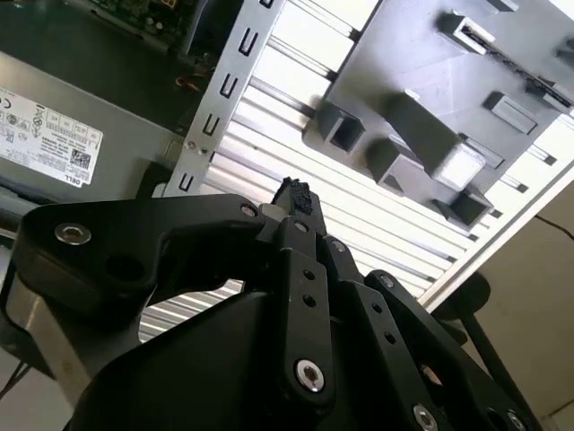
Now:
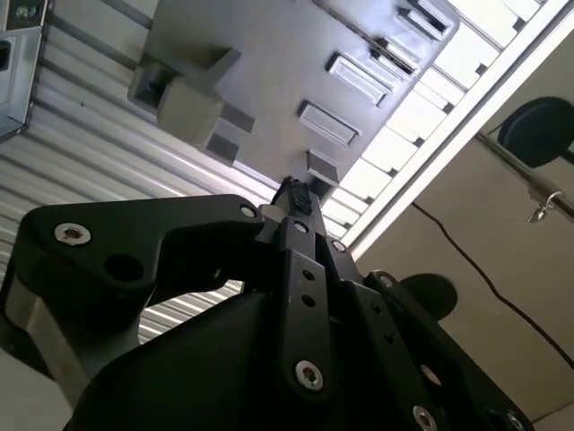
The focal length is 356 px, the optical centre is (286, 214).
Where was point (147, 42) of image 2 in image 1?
[329, 92]
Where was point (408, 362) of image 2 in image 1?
on the gripper
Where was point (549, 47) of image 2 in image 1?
out of view
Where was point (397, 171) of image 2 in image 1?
[527, 188]
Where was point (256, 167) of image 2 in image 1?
[407, 193]
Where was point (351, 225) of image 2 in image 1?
[477, 237]
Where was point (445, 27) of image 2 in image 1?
out of view
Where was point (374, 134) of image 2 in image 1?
[516, 159]
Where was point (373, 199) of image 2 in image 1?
[501, 213]
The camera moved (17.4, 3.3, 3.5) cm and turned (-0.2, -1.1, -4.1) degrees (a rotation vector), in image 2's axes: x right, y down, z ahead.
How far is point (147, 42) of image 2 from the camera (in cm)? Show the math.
Same point in image 1: (329, 92)
Lens distortion: small
Corrected for the turn = (329, 92) rotated by (0.2, 1.1, 4.1) degrees = (345, 94)
Shift in x = 345 - 147 = 198 px
Pixels from centre = 345 - 286 = 59 px
Depth = (focal length * move right - pixels from centre * move ahead) / shift = (356 * 17.4 - 59 * 3.5) / 198 = (6194.4 - 206.5) / 198 = 5987.9 / 198 = 30.2 cm
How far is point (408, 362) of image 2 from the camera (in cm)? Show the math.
Same point in image 1: it moves with the camera, so can't triangulate
Estimated depth ~ 7.8 cm
